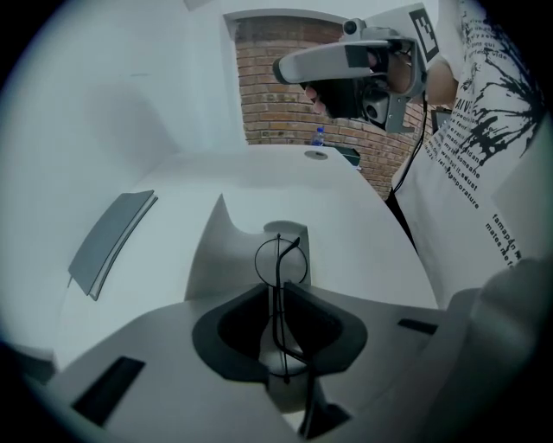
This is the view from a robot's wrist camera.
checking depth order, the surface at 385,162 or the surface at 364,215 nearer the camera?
The surface at 364,215.

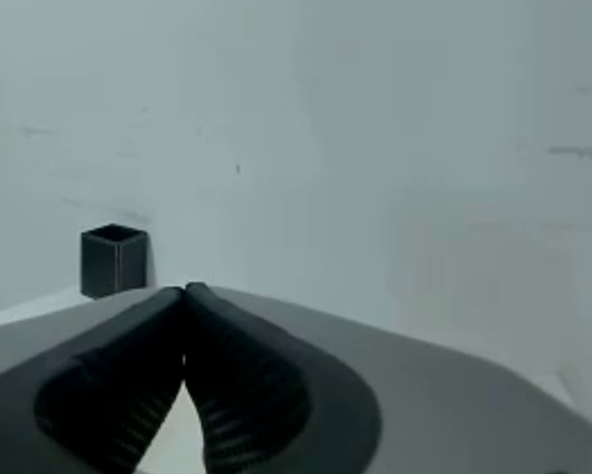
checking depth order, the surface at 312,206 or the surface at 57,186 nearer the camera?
The surface at 312,206.

